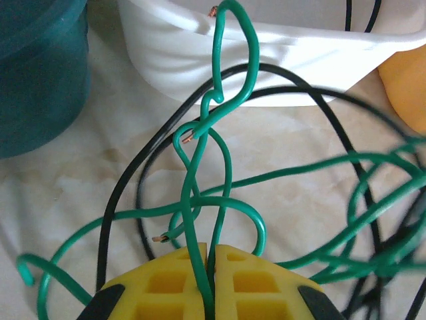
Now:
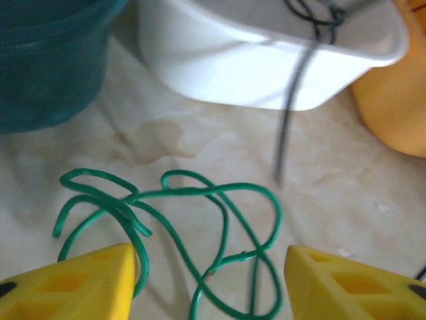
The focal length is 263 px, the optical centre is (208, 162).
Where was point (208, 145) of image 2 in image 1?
[207, 153]
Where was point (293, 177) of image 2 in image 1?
[306, 183]
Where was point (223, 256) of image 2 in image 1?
hidden
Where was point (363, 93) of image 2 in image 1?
[393, 76]
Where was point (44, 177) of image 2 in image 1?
[31, 203]
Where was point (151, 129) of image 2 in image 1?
[143, 141]
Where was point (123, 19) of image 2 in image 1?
[113, 20]
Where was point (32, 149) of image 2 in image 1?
[19, 173]
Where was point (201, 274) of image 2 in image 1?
hidden
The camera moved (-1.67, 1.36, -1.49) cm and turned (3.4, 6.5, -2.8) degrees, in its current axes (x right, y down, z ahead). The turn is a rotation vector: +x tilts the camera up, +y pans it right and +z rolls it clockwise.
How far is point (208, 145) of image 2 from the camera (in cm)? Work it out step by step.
Match in image 1: (207, 153)
Lens distortion: small
Without the rotation = (207, 153) rotated by (-3.4, -6.5, 2.8) degrees = (177, 168)
Parallax in x = 177 - 208 = -31 px
Pixels from centre = 177 - 208 = -31 px
Depth = (focal length × move right - pixels from centre × move ahead) / parallax = (263 × (-1.67) - (-31) × (-1.49)) / (-31) = (-439.21 - 46.19) / (-31) = -485.4 / (-31) = 15.7 cm
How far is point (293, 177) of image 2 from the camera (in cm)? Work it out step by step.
Match in image 1: (306, 183)
Lens distortion: small
Without the rotation = (306, 183) rotated by (-3.4, -6.5, 2.8) degrees = (272, 202)
Parallax in y = 202 - 177 = 25 px
Pixels from centre = 202 - 162 = 40 px
Depth = (focal length × move down - pixels from centre × move ahead) / parallax = (263 × 1.36 - 40 × (-1.49)) / 25 = (357.68 - (-59.6)) / 25 = 417.28 / 25 = 16.7 cm
